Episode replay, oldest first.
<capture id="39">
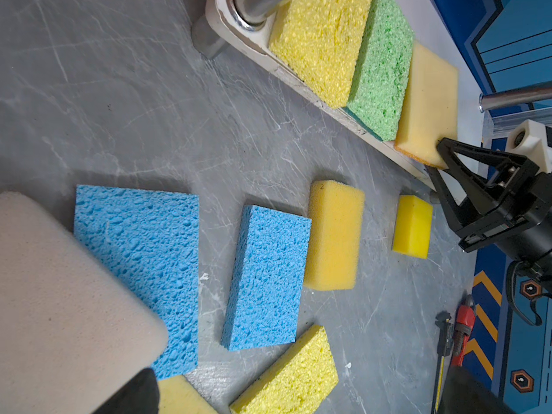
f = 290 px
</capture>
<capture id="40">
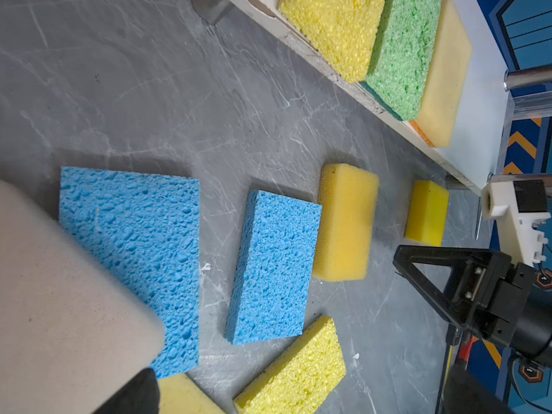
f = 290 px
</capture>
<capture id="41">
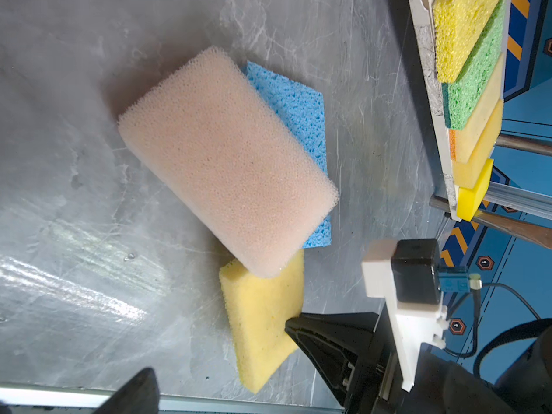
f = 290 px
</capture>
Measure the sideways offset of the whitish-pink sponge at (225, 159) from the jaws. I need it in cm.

3.9 to the left

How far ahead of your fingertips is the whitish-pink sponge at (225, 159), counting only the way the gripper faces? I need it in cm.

9.2

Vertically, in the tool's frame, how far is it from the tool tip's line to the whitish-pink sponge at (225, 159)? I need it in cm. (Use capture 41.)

4.3 up

